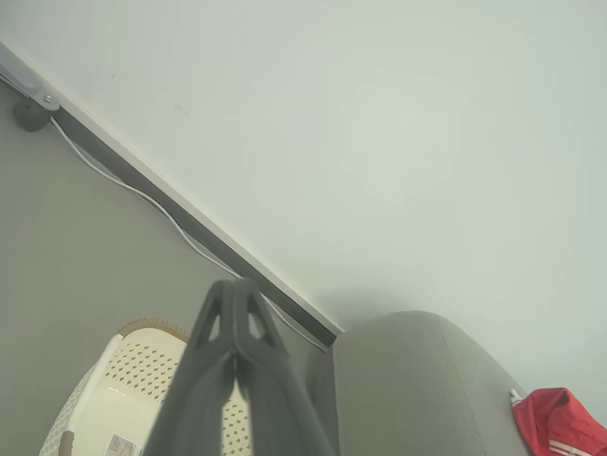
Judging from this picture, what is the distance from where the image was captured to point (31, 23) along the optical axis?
2.051 ft

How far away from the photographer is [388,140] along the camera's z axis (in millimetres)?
734

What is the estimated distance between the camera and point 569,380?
3.516ft

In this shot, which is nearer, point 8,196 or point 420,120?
point 8,196

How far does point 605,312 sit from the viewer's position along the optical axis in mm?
929

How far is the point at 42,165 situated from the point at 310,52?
1.694 ft

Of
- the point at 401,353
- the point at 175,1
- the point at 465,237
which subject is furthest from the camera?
the point at 465,237

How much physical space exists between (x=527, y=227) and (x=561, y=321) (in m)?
0.307

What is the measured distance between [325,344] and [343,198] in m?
0.451

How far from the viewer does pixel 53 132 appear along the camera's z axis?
2.301 feet

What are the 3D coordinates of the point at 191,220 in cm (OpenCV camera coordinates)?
(-25.1, -1.8, 83.3)

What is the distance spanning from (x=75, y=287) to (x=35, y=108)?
35.4 cm

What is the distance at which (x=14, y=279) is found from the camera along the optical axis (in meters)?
0.476

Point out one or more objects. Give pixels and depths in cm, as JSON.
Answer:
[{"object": "basket", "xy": [94, 446], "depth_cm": 42.5}, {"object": "seat", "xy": [425, 414], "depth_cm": 59.8}]

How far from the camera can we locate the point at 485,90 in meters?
0.682

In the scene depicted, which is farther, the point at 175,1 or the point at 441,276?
the point at 441,276

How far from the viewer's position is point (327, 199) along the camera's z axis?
80.4 cm

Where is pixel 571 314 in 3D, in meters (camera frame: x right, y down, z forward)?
(0.621, 0.204, 0.942)
